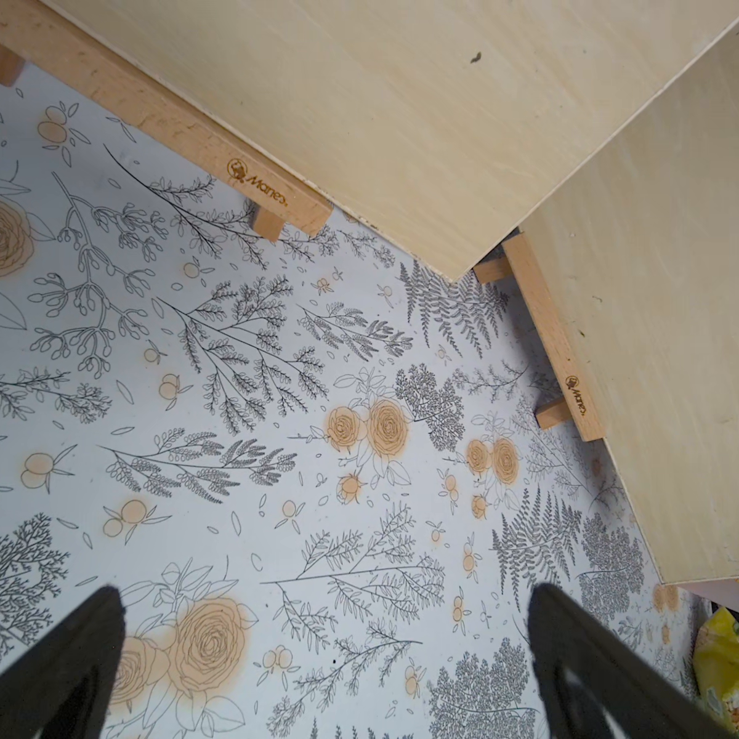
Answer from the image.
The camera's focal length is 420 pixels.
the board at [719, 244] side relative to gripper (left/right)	right
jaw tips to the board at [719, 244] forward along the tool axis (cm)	25.9
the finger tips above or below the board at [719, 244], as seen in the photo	below
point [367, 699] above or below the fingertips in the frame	below
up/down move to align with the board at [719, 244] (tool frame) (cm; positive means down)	-2.3
